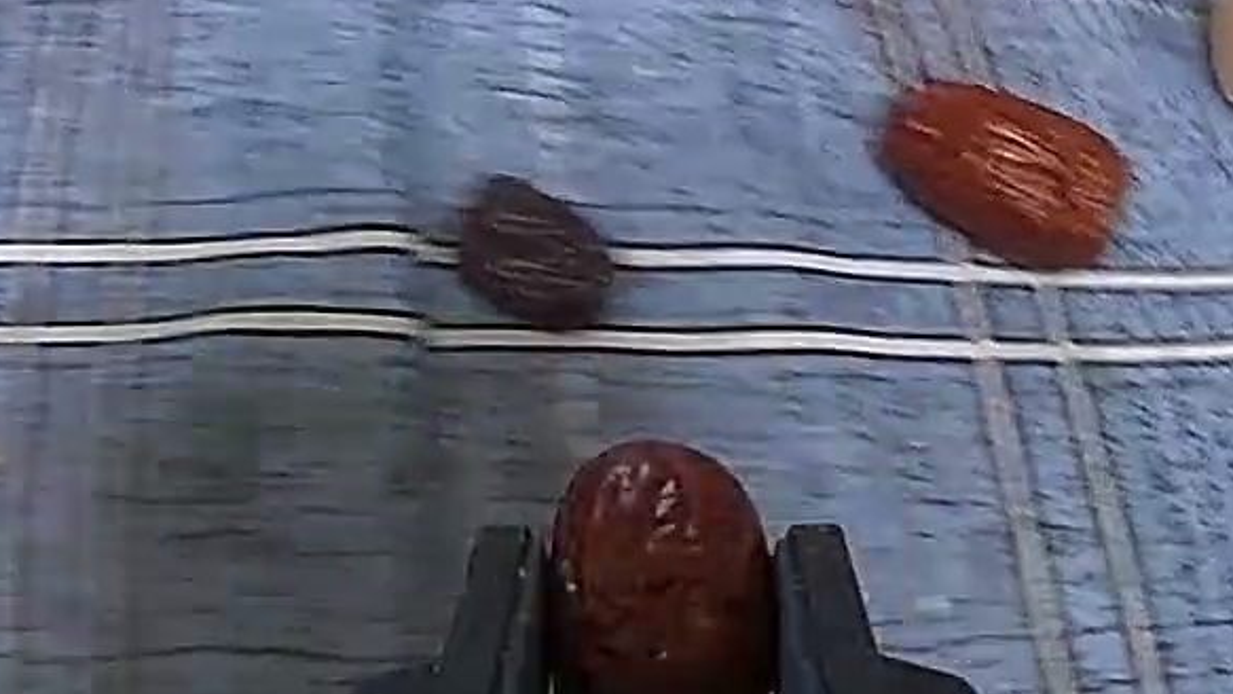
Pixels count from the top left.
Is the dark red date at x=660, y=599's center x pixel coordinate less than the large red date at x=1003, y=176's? Yes.
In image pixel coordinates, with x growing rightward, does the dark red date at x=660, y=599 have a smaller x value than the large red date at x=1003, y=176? Yes.
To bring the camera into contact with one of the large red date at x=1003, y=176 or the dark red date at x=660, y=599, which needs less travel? The dark red date.
